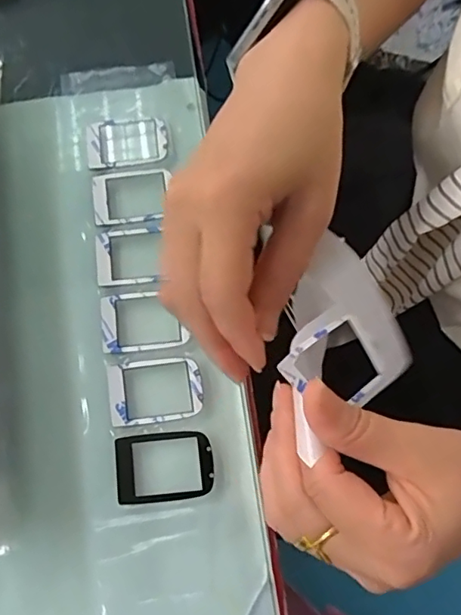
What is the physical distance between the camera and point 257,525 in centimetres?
26.4

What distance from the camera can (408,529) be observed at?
19.1 cm

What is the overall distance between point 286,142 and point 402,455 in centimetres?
13.0

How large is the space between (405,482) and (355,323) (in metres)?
0.073

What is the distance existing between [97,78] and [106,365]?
208mm

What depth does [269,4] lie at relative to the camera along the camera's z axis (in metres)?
0.262

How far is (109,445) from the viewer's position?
10.61 inches

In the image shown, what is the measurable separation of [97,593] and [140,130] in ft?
0.908

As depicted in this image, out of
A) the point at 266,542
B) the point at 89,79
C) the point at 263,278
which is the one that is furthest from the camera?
the point at 89,79

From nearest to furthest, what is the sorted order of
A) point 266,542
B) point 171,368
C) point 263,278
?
point 263,278, point 266,542, point 171,368

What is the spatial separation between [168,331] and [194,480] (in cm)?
8.5

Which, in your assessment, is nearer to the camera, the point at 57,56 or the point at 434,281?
the point at 434,281

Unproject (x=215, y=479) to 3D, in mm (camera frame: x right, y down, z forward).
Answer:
(-9, 92, 267)

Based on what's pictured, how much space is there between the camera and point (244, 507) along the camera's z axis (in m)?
0.267

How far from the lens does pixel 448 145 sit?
0.305 metres

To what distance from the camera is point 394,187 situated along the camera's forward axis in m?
0.447

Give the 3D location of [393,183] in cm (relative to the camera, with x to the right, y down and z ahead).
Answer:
(12.6, -9.3, 44.9)

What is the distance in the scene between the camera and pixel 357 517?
0.196m

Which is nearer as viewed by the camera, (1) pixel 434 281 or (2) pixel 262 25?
(2) pixel 262 25

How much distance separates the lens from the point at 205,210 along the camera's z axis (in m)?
0.211

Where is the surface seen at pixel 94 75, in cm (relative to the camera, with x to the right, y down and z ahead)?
(-9.5, -15.4, 37.9)

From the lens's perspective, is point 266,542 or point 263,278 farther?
point 266,542

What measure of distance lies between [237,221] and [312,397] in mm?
74
